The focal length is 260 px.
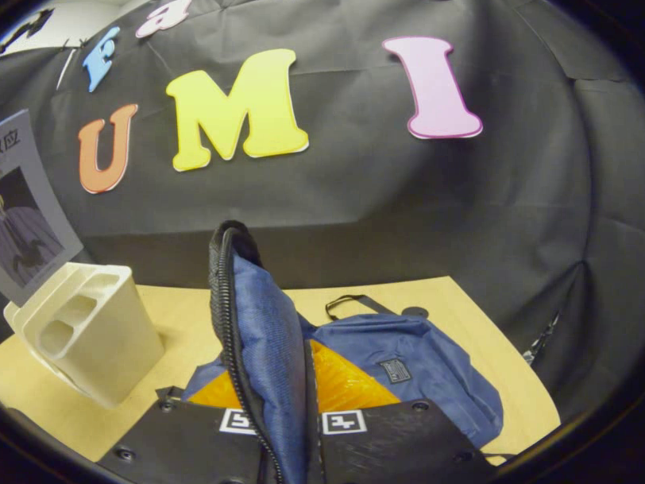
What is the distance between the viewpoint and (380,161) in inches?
19.38

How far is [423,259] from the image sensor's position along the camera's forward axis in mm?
588

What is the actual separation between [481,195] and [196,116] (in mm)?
717

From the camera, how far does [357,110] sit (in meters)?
0.47

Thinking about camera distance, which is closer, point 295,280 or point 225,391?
point 225,391

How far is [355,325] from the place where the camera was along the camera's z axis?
1.011 feet

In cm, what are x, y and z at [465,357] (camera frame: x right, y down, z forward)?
(18.0, 16.1, 24.6)

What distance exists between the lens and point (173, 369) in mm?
325

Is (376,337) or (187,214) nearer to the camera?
(376,337)

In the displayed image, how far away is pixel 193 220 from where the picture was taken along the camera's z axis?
57.3 cm

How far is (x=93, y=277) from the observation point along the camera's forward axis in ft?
0.97

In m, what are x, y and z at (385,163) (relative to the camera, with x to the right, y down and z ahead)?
(0.134, -0.182, 0.491)

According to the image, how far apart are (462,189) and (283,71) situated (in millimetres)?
507

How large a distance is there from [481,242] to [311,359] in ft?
1.93

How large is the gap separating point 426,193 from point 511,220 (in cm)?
24.8

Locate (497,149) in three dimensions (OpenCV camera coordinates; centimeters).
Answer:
(40.8, -22.9, 44.0)

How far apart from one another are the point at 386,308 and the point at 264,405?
0.48 m

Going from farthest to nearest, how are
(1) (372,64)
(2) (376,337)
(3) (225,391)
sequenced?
(1) (372,64), (2) (376,337), (3) (225,391)

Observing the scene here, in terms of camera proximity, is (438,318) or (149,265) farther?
(149,265)

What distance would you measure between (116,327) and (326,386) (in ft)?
1.15

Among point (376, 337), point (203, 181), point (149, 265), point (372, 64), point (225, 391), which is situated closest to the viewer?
point (225, 391)

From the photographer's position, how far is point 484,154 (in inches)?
17.76

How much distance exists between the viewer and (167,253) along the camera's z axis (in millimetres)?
605
